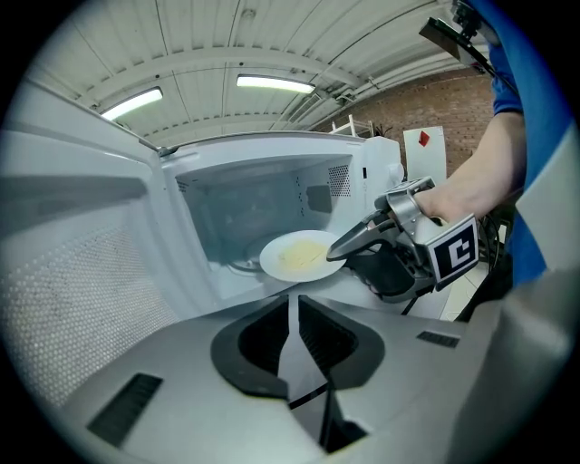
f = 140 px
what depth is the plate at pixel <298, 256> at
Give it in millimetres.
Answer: About 216 mm.
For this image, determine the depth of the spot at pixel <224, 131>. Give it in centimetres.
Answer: About 287.5 cm.
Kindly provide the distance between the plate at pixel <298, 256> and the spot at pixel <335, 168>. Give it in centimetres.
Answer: About 20.0 cm.
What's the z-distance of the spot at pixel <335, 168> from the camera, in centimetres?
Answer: About 26.9 cm.
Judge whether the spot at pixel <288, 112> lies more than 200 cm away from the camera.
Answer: Yep.
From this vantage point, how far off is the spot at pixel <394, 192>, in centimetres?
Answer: About 15.0 cm.
